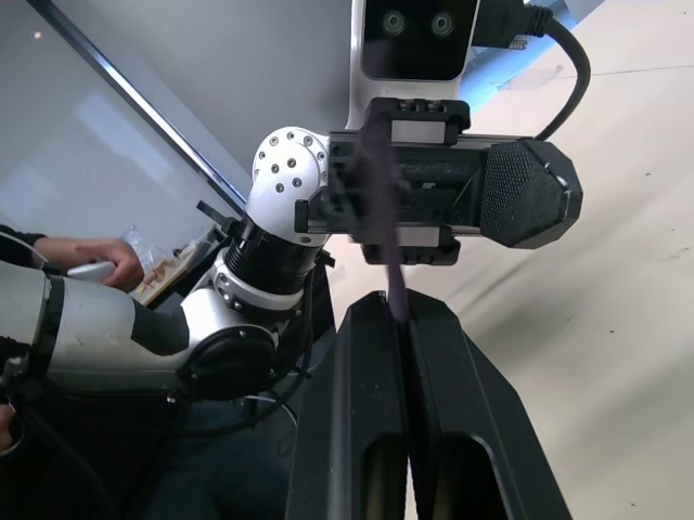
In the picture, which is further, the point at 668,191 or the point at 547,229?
the point at 668,191

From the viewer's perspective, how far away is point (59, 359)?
229 mm

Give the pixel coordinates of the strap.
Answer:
(382, 206)

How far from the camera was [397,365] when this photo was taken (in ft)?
0.218

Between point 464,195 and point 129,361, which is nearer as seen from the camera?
point 464,195

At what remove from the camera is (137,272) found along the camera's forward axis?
0.647 m

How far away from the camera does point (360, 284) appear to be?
1.572 ft

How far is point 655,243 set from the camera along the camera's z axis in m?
0.245

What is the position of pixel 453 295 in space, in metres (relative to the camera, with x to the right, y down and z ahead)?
(0.085, 0.028, 0.339)

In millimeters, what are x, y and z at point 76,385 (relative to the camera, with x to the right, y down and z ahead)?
(-153, 71, 240)

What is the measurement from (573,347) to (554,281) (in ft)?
0.192

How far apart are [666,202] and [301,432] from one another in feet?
0.964

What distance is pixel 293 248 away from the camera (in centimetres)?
26.8

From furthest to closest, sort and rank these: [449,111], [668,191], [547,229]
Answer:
[668,191]
[449,111]
[547,229]

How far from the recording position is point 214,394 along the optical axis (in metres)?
0.295

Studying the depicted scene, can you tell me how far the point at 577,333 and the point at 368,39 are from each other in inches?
7.42

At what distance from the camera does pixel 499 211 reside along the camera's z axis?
140mm

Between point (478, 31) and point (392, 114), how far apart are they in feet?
0.168
